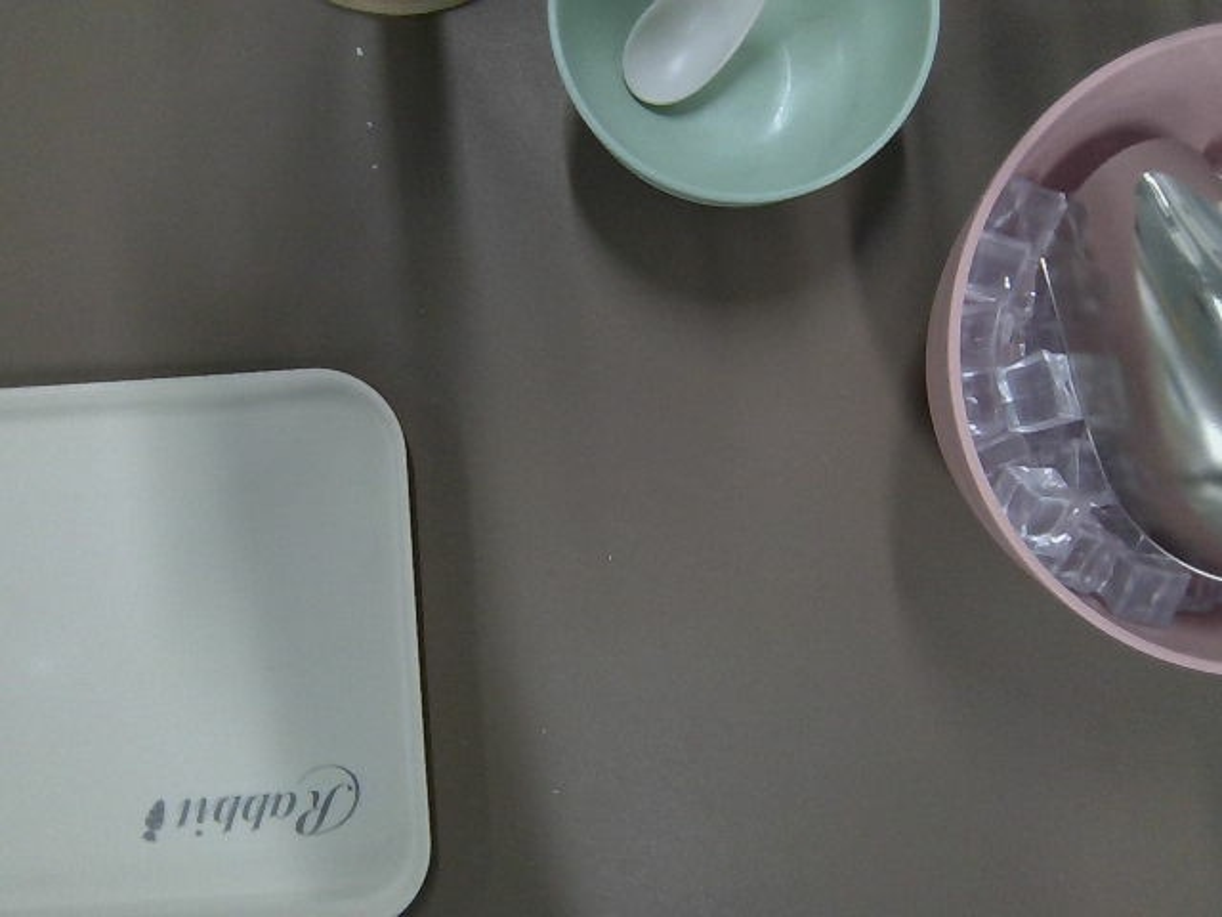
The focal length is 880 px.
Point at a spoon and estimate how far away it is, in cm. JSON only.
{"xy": [1142, 339], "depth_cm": 29.2}
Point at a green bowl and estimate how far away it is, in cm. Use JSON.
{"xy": [825, 77], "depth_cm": 34.4}
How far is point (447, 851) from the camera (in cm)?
35.7
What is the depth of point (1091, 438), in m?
0.30
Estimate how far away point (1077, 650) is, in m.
0.36
